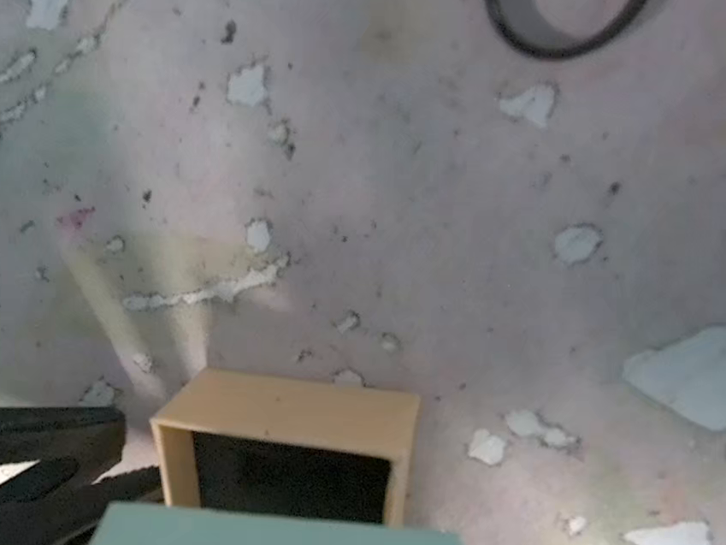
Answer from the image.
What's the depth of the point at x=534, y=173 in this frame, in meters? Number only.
0.112
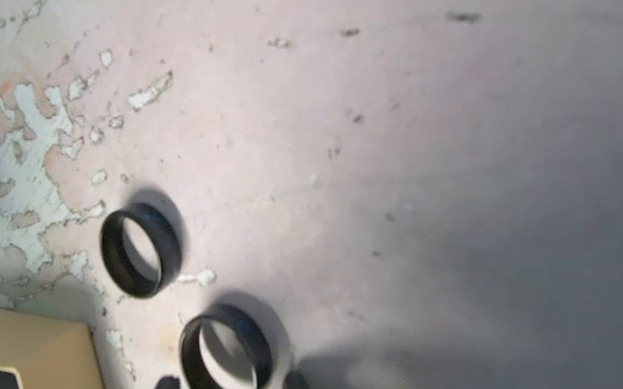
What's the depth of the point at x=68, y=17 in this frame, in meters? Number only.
0.094
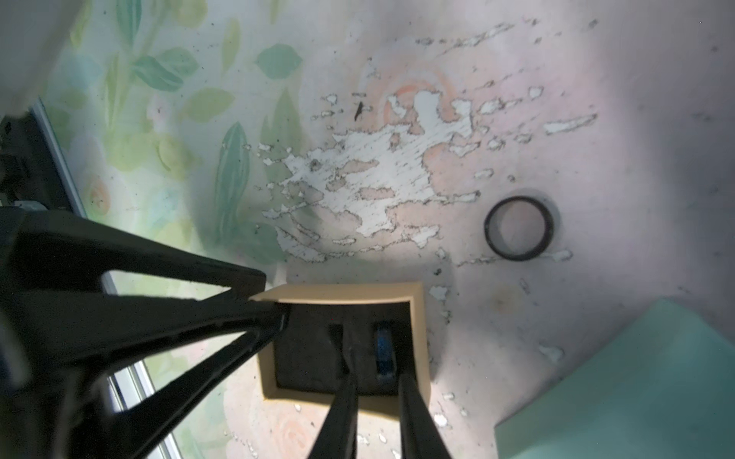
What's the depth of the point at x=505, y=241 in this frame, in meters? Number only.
0.105
